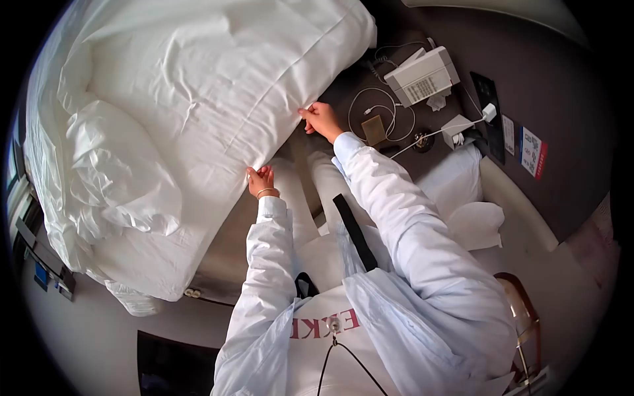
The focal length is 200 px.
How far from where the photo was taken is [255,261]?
36.8 cm

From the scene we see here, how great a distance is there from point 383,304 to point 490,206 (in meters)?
1.198

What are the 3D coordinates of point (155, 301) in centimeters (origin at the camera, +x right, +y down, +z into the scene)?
(-160.5, 105.6, 128.1)

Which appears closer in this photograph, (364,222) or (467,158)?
(364,222)

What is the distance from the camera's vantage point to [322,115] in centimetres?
42.5

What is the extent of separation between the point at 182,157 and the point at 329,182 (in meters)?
0.441

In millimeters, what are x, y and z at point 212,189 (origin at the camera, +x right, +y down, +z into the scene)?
(-310, -14, 536)

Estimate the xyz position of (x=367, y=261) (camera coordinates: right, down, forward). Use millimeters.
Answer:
(113, 153, 435)

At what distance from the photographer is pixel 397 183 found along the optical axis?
315mm

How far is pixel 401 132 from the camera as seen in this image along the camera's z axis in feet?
1.990

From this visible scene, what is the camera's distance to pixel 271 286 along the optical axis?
33.3cm

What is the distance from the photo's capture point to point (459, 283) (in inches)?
6.33

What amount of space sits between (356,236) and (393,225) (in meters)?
0.200

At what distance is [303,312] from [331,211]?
1.153 ft

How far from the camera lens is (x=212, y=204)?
57.9cm

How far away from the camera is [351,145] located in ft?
1.252

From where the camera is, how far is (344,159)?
15.41 inches

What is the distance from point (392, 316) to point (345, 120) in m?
0.516

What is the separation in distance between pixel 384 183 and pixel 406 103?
338mm
